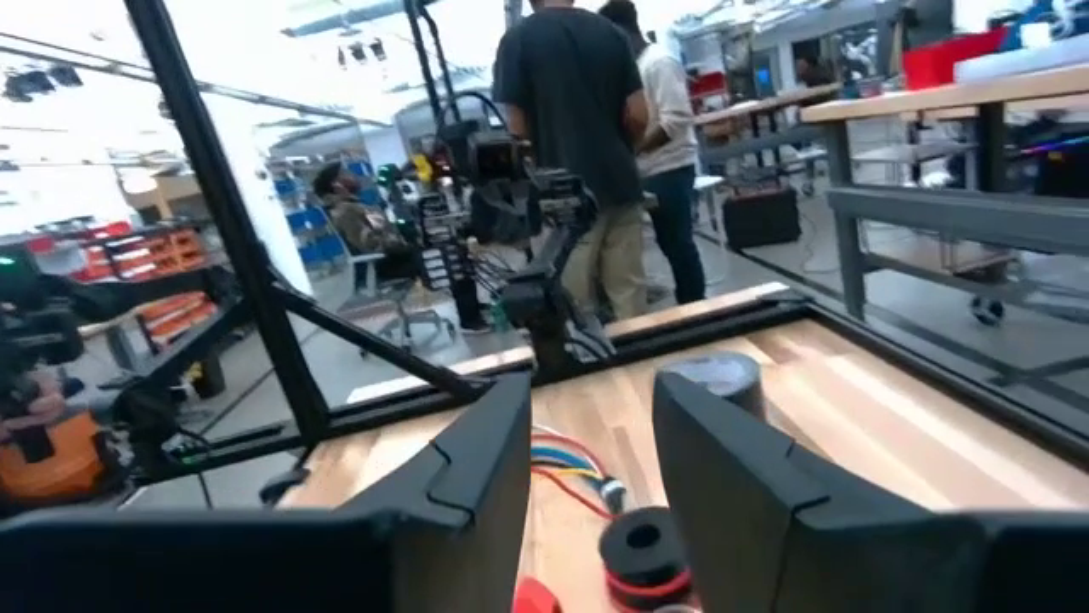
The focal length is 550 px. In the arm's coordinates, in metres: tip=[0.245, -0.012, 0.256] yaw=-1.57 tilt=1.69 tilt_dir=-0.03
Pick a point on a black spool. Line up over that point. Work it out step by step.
Black spool: pixel (640, 550)
Going straight down, the gripper lands: below the image
Error right in the image ≈ 0.005 m
Error up in the image ≈ 0.233 m
Image right, in the arm's axes = (cos(yaw), sin(yaw)) = (cos(-1.57), sin(-1.57)) = (0.001, -1.000)
Image up, in the arm's axes = (-sin(yaw), cos(yaw)) = (1.000, 0.001)
Move = error right * image right + error up * image up = 0.005 * (0.001, -1.000) + 0.233 * (1.000, 0.001) = (0.233, -0.005) m
New position = tip + move = (0.245, -0.012) + (0.233, -0.005) = (0.478, -0.017) m
Length of the move = sqrt(0.233^2 + (-0.005)^2) = 0.233 m
Lined up to begin with (within 0.02 m)? 0.233 >= 0.02, so no
